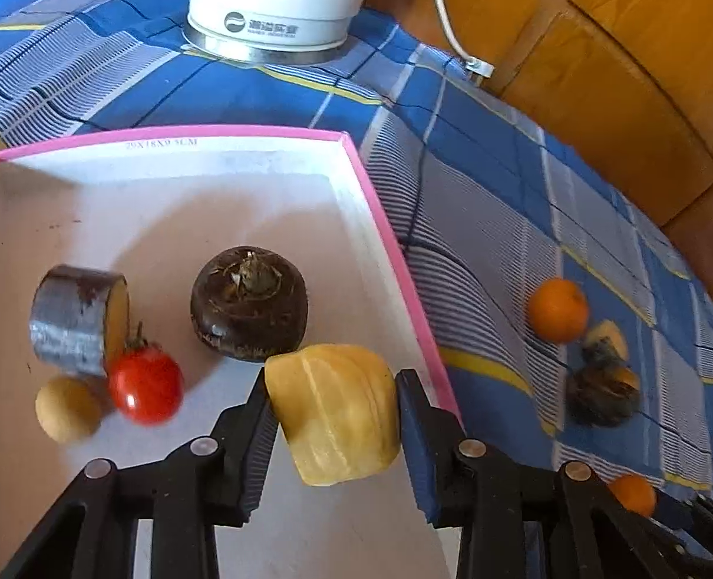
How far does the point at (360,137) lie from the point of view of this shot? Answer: 20.6 centimetres.
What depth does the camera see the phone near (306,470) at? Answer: No phone in view, so I can't say.
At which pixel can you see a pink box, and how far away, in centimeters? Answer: (387,232), 15.0 centimetres
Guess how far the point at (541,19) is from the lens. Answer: 29.5 centimetres.
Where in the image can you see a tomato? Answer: (145,385)
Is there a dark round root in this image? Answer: Yes.
